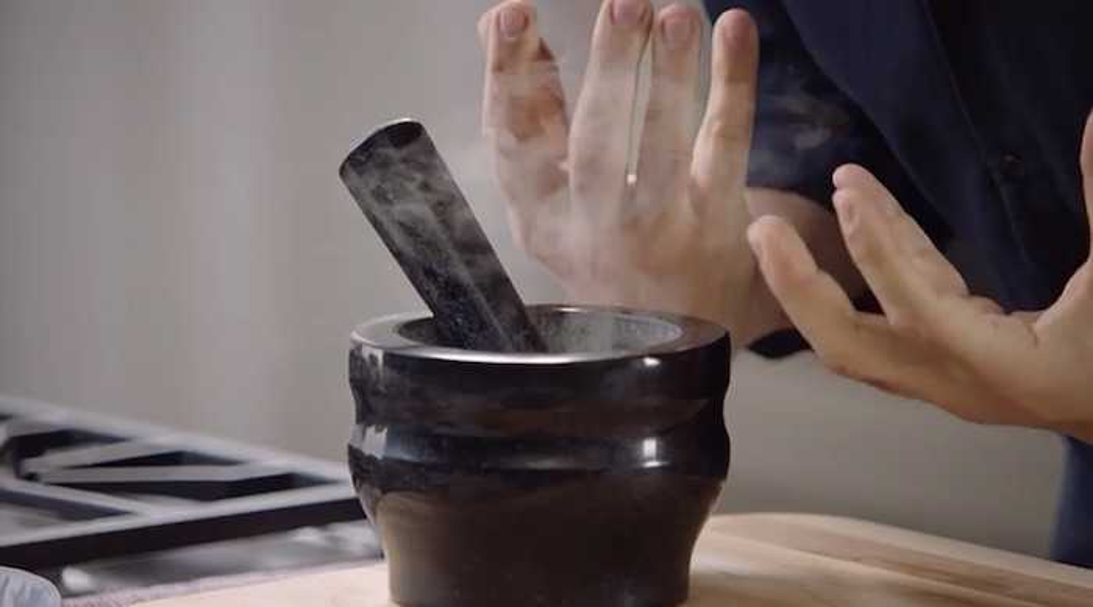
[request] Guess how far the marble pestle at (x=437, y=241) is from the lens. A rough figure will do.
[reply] 98 cm from the camera.
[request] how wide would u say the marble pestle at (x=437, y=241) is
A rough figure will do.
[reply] Around 3 cm across.
